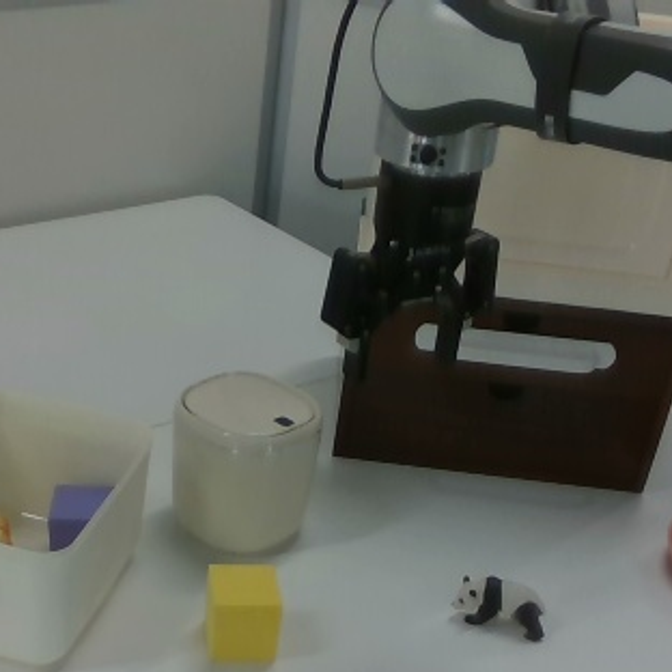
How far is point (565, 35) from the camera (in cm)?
71.0
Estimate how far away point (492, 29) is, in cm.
74.0
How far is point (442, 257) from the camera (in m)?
0.999
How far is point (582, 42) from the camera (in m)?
0.704
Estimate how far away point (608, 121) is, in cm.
70.6
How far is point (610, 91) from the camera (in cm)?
69.8
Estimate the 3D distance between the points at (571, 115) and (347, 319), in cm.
28.9
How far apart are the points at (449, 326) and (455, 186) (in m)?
0.144
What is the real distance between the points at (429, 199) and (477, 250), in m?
0.098
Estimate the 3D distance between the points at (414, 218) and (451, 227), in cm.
2.8
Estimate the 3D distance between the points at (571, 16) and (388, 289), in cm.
25.5
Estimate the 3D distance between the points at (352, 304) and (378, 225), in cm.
6.3
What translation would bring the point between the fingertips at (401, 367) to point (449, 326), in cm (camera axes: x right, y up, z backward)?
3.9, 3.3, -0.4
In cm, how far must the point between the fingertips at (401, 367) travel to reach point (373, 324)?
6.7
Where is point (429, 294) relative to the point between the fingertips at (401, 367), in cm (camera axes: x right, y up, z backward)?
1.7, 5.2, 3.9
